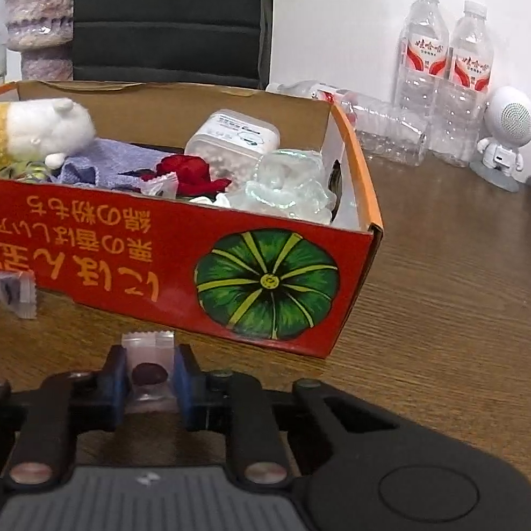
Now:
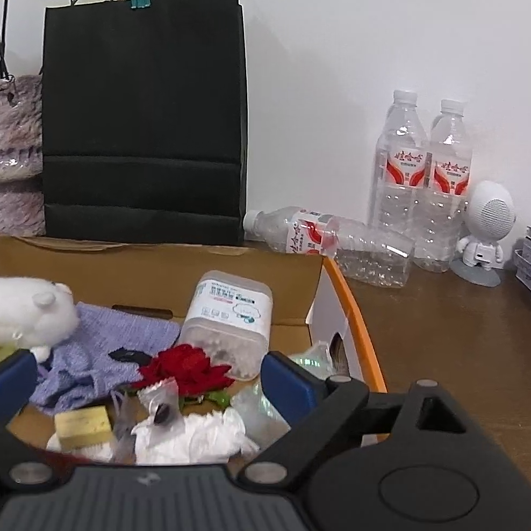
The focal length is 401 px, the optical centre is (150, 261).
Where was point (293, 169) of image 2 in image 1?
[316, 49]
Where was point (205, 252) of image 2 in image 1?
[217, 92]
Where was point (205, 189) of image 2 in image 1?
[226, 51]
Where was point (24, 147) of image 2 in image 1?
[57, 17]
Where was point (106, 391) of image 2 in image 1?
[107, 186]
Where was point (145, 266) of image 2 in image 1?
[160, 104]
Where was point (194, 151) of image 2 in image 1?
[217, 16]
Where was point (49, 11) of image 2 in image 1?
out of view
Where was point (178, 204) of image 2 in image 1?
[200, 65]
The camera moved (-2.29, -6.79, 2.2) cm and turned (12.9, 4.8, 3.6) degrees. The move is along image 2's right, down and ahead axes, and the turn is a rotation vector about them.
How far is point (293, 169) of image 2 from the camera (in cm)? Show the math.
In image 1: (316, 49)
Lens distortion: too large to triangulate
Estimated depth ≈ 51.4 cm
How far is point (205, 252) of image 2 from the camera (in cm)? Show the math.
In image 1: (217, 92)
Lens distortion: too large to triangulate
Estimated depth ≈ 33.7 cm
